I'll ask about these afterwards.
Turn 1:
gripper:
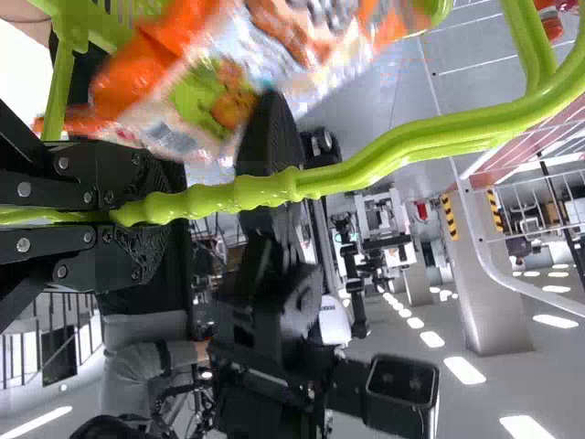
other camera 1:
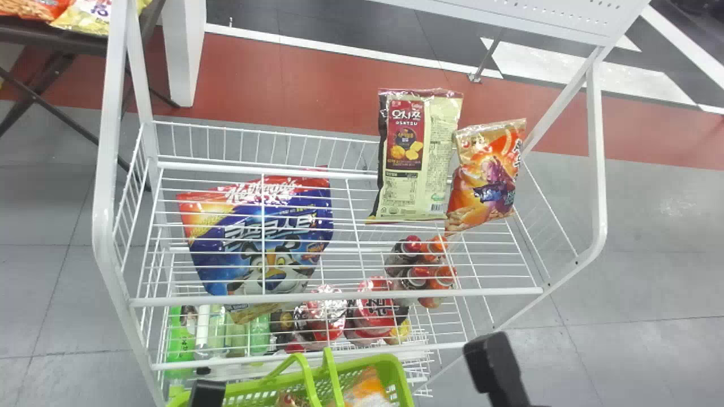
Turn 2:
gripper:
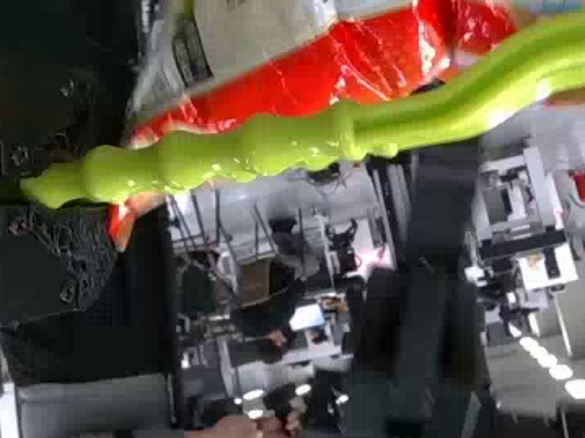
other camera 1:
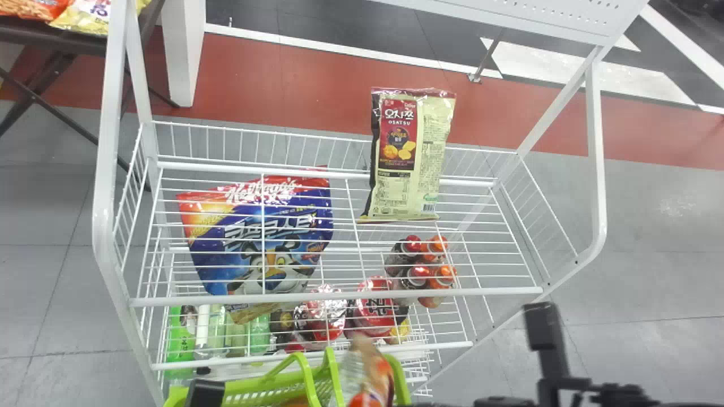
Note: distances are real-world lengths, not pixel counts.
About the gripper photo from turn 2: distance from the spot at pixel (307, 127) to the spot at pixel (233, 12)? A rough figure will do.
8 cm or so.
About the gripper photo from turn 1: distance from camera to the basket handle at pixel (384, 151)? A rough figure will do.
Approximately 13 cm.
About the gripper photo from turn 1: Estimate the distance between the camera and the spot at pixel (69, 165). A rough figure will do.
Somewhere near 14 cm.
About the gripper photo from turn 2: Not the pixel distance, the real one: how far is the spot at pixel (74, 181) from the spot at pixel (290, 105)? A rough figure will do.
Roughly 7 cm.
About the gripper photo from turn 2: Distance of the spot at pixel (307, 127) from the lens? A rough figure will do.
Estimated at 14 cm.
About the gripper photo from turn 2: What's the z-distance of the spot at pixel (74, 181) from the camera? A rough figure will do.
I'd say 15 cm.
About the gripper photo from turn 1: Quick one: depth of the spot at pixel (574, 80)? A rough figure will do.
It's about 12 cm away.
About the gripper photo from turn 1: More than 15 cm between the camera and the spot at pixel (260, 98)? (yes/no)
yes
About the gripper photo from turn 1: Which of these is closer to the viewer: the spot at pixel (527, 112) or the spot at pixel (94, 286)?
It looks like the spot at pixel (527, 112) is nearer.
